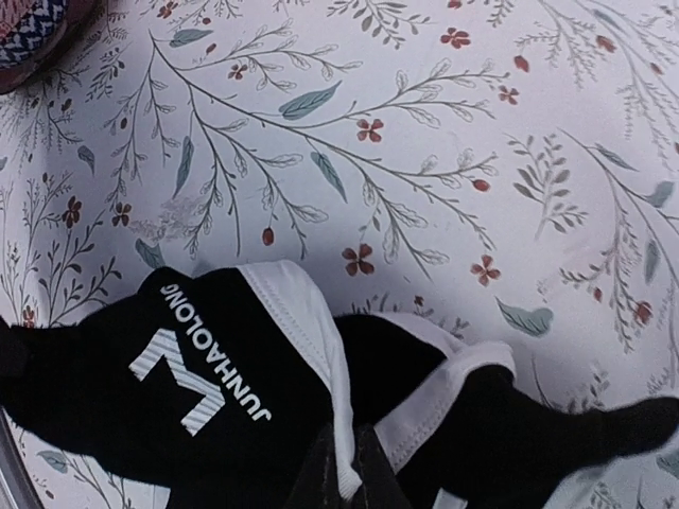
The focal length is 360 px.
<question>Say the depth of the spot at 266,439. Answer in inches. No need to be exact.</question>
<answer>4 inches</answer>
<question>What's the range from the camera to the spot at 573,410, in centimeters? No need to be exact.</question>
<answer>13 centimeters</answer>
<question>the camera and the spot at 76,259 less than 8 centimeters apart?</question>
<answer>No</answer>
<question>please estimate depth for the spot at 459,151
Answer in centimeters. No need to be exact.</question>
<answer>16 centimeters</answer>
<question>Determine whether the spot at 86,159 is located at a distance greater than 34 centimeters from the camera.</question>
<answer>No</answer>
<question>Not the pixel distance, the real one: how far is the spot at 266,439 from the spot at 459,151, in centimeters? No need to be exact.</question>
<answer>14 centimeters</answer>
